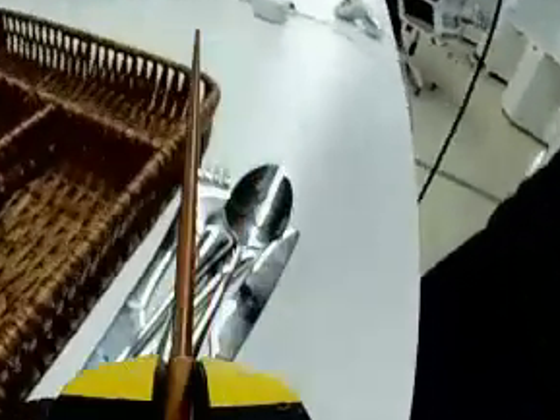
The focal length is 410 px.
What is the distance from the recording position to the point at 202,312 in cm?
21.6

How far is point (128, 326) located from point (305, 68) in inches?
15.76

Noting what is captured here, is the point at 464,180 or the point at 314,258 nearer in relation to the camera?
the point at 314,258

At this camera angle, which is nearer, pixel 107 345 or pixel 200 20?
pixel 107 345

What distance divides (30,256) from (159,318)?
0.079 metres

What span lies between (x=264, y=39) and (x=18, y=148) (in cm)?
40.6

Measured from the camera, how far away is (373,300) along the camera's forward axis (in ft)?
0.869

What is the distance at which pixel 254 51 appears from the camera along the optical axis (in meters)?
0.486

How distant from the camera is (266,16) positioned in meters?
0.591

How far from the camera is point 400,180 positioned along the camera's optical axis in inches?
14.90

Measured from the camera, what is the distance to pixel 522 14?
3150 millimetres

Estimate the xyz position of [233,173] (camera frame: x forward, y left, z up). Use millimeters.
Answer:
(307, 35, 28)

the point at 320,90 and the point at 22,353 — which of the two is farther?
the point at 320,90

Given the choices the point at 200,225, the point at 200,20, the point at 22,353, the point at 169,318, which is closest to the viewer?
the point at 22,353

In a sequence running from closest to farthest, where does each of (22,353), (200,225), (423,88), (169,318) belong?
(22,353), (169,318), (200,225), (423,88)

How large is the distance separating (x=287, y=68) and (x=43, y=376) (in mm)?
424

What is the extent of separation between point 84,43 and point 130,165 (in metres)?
0.148

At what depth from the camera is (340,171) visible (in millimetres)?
357

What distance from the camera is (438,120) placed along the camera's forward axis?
2.463 metres

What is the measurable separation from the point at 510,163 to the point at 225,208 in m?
2.697

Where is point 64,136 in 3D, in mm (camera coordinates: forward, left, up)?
(234, 137, 46)

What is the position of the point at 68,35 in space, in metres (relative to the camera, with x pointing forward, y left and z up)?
(0.291, 0.176, 0.148)

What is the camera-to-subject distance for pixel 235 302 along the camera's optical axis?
8.99 inches
